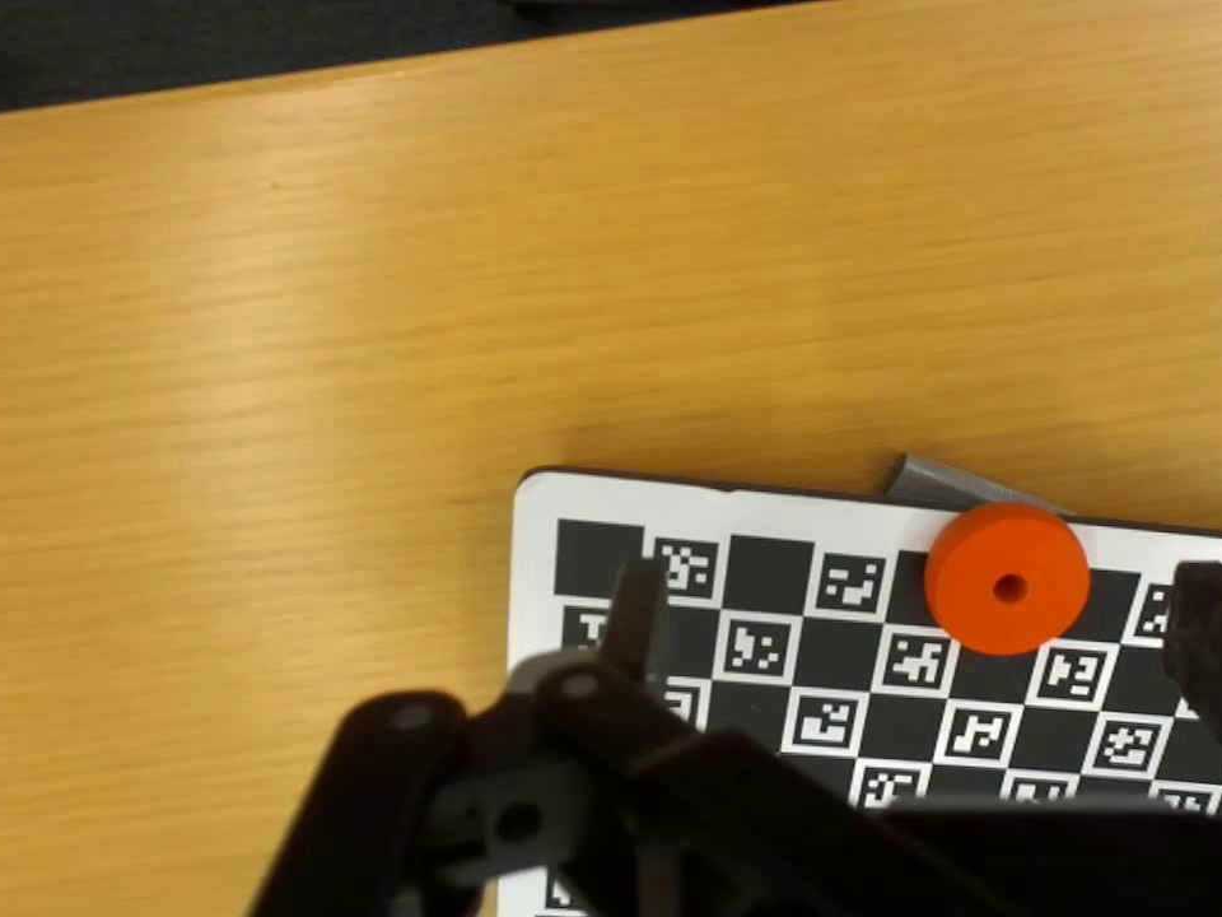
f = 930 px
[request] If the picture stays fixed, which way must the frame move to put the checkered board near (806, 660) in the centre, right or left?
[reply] Right
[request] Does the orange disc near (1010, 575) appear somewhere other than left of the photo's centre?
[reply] Yes
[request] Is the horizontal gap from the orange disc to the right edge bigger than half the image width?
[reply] No
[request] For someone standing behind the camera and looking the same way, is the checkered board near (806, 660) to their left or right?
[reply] Right
